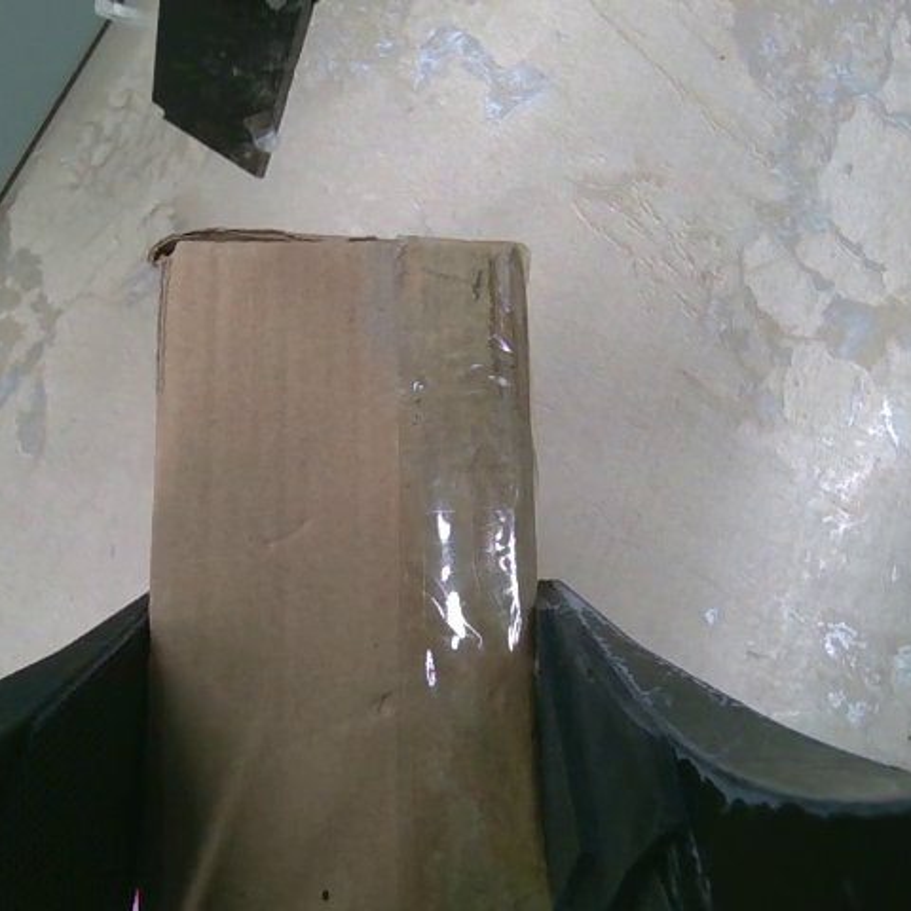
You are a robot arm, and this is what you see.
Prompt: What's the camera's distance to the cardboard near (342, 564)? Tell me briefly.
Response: The cardboard near (342, 564) appears at a camera distance of 12.2cm.

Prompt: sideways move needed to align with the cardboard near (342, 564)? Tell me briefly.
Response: The off-center distance of the cardboard near (342, 564) from the gripper centerline is 0.2cm left.

